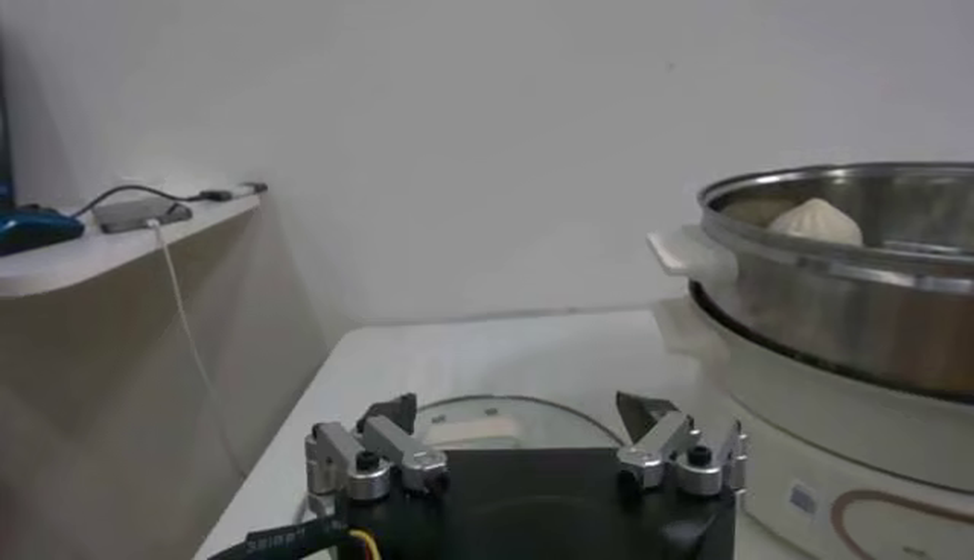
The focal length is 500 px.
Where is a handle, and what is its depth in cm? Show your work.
Position in the image: (694, 257)
Edges: (655, 254), (734, 254)
Span in pixels = 734 - 655 = 79 px
Real span ~ 5.1 cm
Depth = focal length * real span / span in pixels = 500 * 5.1 / 79 = 32.3 cm
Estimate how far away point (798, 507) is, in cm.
31.9
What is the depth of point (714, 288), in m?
0.342
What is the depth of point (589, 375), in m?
0.575
